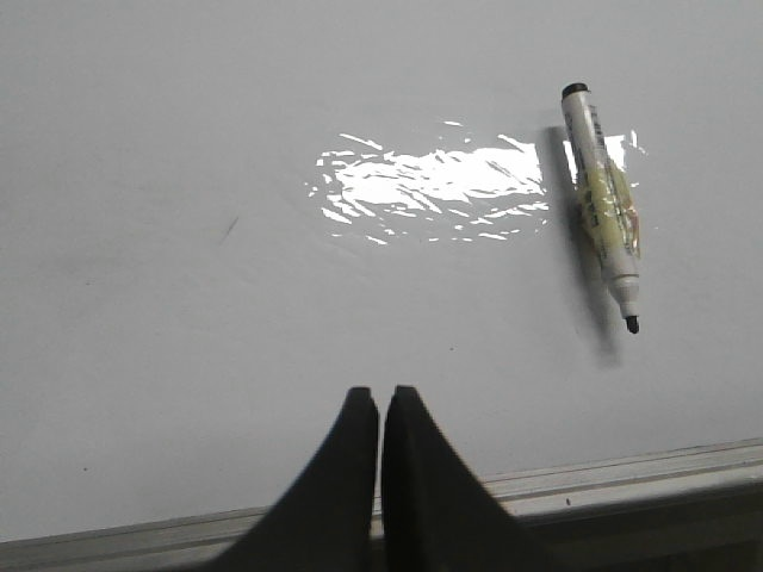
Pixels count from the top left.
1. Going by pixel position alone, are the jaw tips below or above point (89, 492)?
In the image, the jaw tips are above point (89, 492).
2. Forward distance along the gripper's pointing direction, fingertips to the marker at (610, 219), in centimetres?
16.4 centimetres or so.
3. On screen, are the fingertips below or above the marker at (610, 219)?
In the image, the fingertips are below the marker at (610, 219).
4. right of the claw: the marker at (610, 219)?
yep
